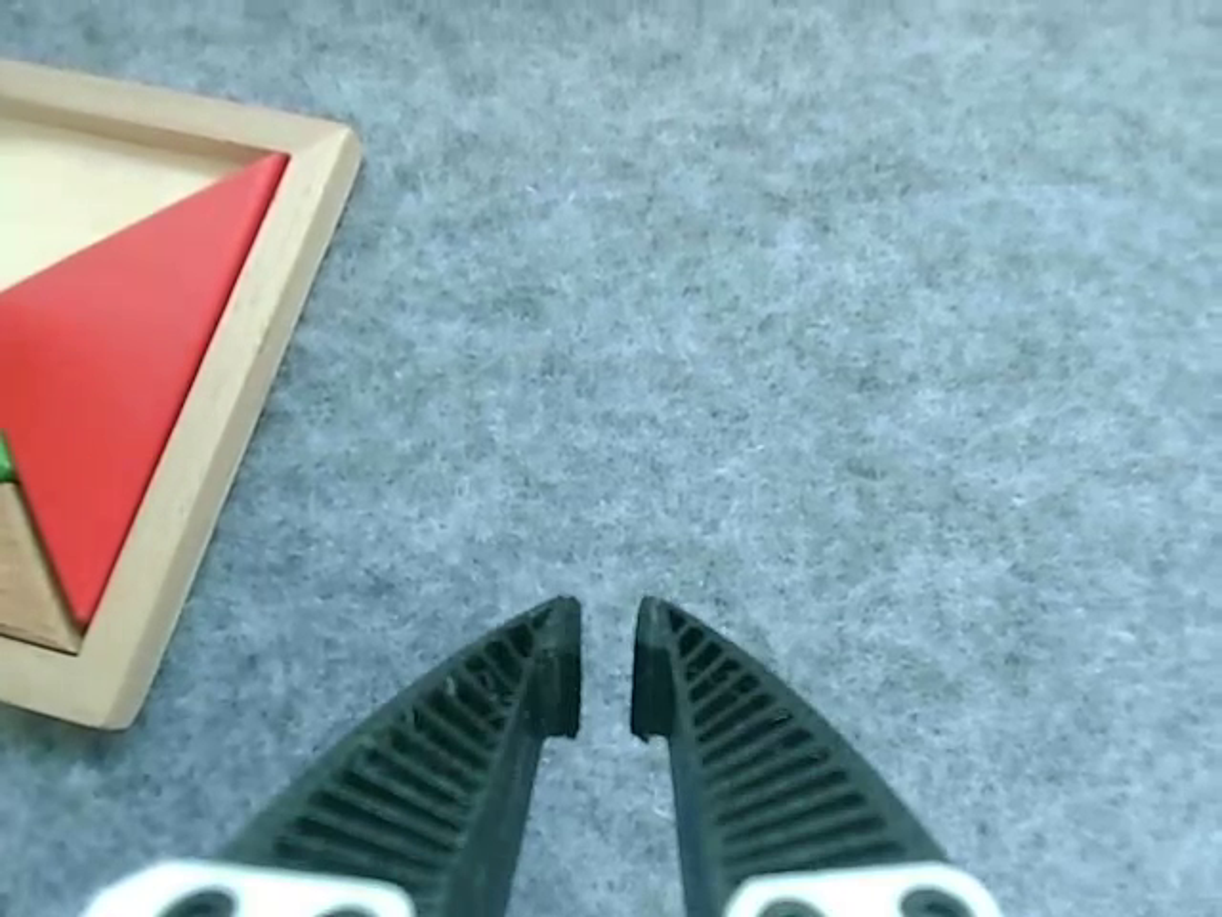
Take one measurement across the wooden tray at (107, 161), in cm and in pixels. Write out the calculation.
Physical size ~ 12.3 cm
Edge pixels: (66, 719), (183, 94)
Size in the image = sqrt((183 - 66)**2 + (719 - 94)**2) = 636 px
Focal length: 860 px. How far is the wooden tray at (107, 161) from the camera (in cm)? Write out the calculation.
Depth = focal length * physical size / size in the image = 860 * 12.3 / 636 = 16.6 cm
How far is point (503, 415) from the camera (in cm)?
16.5
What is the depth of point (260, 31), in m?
0.20
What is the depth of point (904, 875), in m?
0.08
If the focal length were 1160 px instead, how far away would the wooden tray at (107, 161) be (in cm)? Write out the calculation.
Depth = focal length * physical size / size in the image = 1160 * 12.3 / 636 = 22.4 cm
